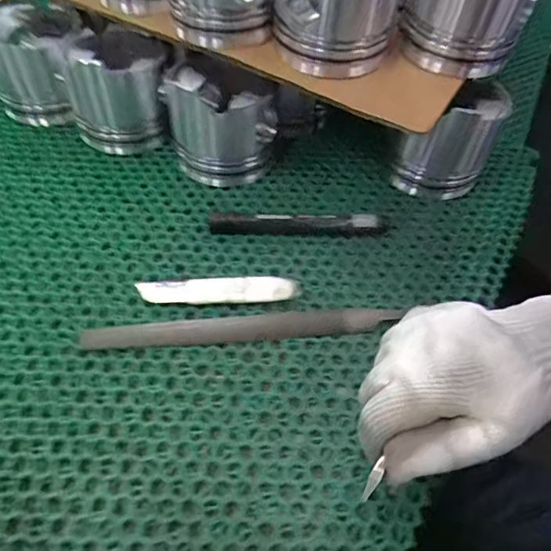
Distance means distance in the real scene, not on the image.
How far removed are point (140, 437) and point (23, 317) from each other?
4.88 inches

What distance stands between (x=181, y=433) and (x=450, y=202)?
0.300 meters

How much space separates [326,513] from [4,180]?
367mm

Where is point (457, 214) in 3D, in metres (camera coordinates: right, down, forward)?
(0.161, -0.054, 0.412)

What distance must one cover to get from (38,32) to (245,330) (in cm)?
36.9

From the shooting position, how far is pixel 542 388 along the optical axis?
22.4cm

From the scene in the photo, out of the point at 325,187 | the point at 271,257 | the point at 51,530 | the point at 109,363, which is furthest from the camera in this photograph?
the point at 325,187

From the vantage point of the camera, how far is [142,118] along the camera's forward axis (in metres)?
0.428

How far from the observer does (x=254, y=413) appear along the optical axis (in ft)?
0.951

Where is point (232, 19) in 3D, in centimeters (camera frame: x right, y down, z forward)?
(-3.4, -20.3, 36.9)

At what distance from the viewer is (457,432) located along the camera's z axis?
22.1 centimetres

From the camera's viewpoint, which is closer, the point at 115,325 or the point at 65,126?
the point at 115,325

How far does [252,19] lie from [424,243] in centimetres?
22.6

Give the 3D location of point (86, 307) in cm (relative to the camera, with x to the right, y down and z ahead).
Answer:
(-13.4, 2.3, 32.9)

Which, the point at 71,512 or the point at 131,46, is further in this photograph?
the point at 131,46

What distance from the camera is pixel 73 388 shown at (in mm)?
292

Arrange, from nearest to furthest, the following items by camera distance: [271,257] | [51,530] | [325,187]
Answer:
1. [51,530]
2. [271,257]
3. [325,187]

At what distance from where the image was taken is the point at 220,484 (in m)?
0.263

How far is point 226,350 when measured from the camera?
31.6 cm

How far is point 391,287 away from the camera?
0.360 m

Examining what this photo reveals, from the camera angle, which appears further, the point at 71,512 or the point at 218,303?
the point at 218,303

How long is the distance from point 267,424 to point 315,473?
40 millimetres

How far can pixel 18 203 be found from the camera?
386mm
